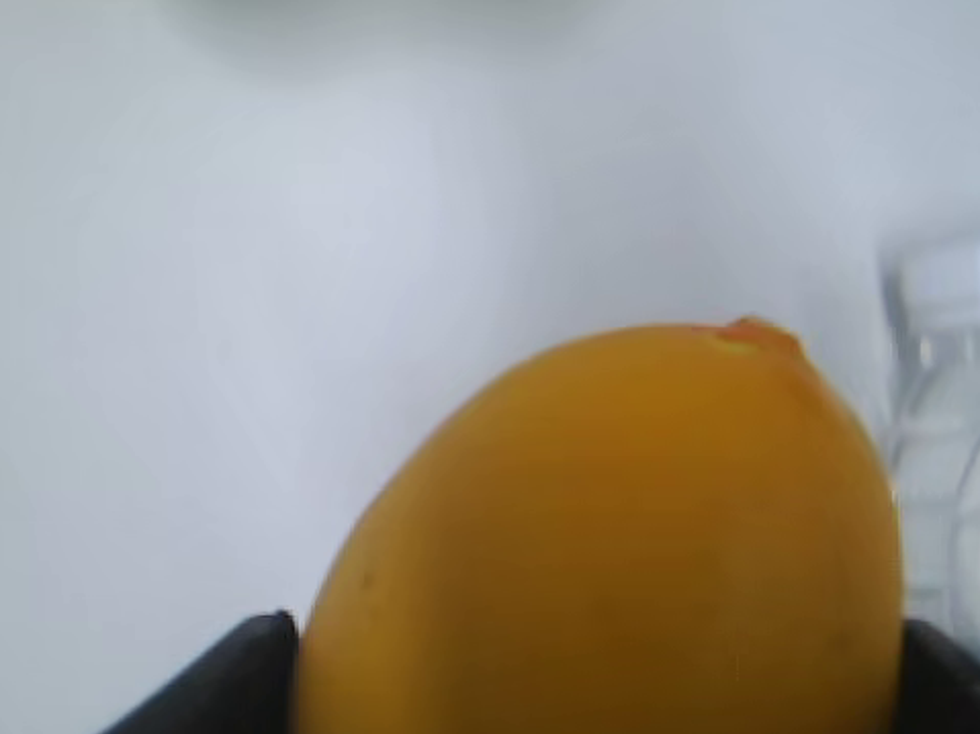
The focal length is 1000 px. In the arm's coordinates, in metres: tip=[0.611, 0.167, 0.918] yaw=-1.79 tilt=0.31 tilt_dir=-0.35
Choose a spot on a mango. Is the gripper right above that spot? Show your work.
Mango: pixel (602, 643)
Where the gripper would land: (579, 687)
Offset right in the image ≈ 0.000 m
Offset up in the image ≈ 0.015 m
Image right, in the arm's axes = (cos(yaw), sin(yaw)) = (cos(-1.79), sin(-1.79)) = (-0.217, -0.976)
Image up, in the arm's axes = (-sin(yaw), cos(yaw)) = (0.976, -0.217)
Move = offset right * image right + offset up * image up = 0.000 * (-0.217, -0.976) + 0.015 * (0.976, -0.217) = (0.015, -0.003) m
Target = tip + move = (0.611, 0.167) + (0.015, -0.003) = (0.626, 0.164) m
Length of the move = sqrt(0.015^2 + (-0.003)^2) = 0.015 m
Lined up (within 0.02 m)? 0.015 < 0.02, so yes
